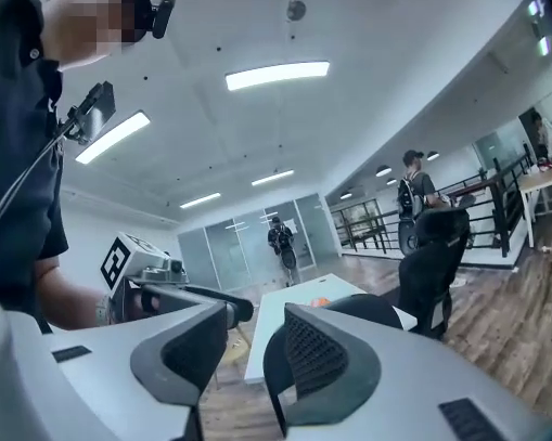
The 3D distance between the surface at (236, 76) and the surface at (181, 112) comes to 156 cm.
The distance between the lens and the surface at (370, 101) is 240 cm.
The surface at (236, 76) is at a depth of 132 cm.
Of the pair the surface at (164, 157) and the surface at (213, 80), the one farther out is the surface at (164, 157).
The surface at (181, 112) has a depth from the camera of 223 cm.
